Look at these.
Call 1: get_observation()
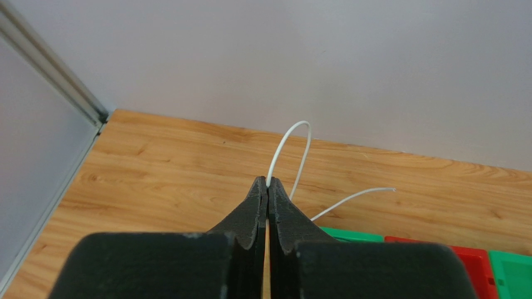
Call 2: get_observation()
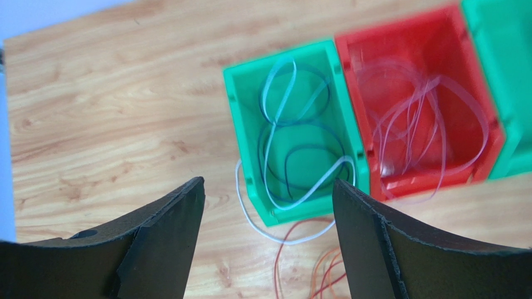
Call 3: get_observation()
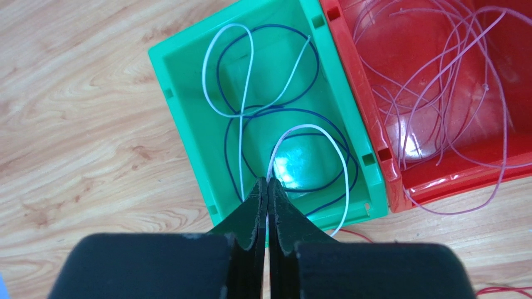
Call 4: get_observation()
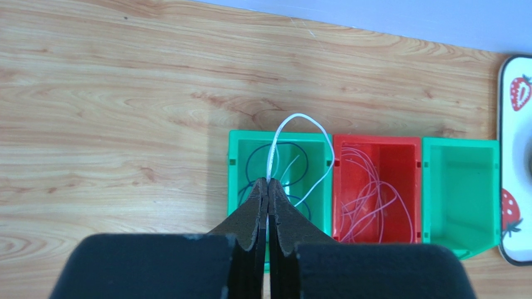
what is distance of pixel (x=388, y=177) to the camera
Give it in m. Relative to the camera, pixel (x=388, y=177) sits at a depth of 0.388 m.
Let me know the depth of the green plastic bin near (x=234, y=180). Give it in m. The image puts the green plastic bin near (x=234, y=180) at a depth of 0.293 m.
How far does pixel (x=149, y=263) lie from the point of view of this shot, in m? Measured from the camera, pixel (x=149, y=263) is 0.031 m away.
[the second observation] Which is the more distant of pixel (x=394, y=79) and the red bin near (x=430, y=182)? Comparing how far pixel (x=394, y=79) and the red bin near (x=430, y=182) are from the camera, the farther is pixel (x=394, y=79).
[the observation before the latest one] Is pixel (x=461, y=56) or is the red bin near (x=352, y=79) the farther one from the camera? Depth comparison of pixel (x=461, y=56) and the red bin near (x=352, y=79): the farther is pixel (x=461, y=56).
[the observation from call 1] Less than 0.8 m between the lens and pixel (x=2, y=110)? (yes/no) yes
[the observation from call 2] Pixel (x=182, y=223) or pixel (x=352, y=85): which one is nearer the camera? Of pixel (x=182, y=223) and pixel (x=352, y=85), the lower depth value goes to pixel (x=182, y=223).
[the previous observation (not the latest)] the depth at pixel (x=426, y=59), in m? Pixel (x=426, y=59) has a depth from the camera of 0.216 m.
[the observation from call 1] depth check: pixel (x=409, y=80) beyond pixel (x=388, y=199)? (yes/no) no
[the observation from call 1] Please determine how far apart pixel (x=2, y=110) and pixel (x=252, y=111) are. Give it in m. The direct distance between pixel (x=2, y=110) and pixel (x=252, y=111) works out to 0.369 m.
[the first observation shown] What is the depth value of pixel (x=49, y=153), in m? The scene depth at pixel (x=49, y=153) is 0.467 m.
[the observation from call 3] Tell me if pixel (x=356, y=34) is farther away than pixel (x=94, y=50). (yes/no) no
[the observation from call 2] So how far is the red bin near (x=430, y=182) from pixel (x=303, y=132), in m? The straight-line distance between the red bin near (x=430, y=182) and pixel (x=303, y=132) is 0.152 m.
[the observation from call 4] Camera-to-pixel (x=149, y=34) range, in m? The distance between the lens and pixel (x=149, y=34) is 0.356 m.
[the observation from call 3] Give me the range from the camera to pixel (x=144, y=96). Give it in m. Seen from the camera, pixel (x=144, y=96) lies at a depth of 0.287 m.
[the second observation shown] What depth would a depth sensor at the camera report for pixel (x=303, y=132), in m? The distance between the lens and pixel (x=303, y=132) is 0.345 m.
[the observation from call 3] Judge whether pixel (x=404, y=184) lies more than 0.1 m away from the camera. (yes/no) yes
